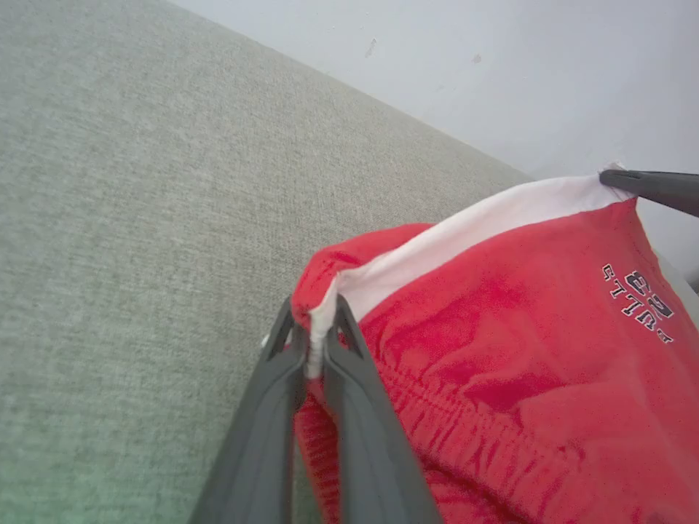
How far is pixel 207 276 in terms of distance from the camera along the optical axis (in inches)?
4.35

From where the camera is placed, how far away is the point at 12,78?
0.120 metres

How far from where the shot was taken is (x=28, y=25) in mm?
141

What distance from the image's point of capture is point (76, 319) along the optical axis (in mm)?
86

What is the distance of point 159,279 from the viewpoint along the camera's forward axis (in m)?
0.102

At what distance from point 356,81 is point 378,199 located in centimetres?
33.3

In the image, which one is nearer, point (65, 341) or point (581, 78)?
point (65, 341)

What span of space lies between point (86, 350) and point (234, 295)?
0.042m

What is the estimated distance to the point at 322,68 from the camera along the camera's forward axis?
43.7 centimetres

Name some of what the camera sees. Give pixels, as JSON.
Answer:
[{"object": "garment", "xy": [519, 350]}]

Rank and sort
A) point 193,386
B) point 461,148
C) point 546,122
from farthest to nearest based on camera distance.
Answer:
point 546,122 → point 461,148 → point 193,386

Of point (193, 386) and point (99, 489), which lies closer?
point (99, 489)

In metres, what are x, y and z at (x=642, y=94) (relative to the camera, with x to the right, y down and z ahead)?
(0.399, -0.228, 0.500)

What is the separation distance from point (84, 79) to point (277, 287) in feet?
0.383

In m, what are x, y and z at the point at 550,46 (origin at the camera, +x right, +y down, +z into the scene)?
(0.240, -0.258, 0.441)

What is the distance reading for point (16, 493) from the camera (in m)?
0.063

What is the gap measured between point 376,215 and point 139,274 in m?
0.107

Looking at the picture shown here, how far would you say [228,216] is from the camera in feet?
0.423
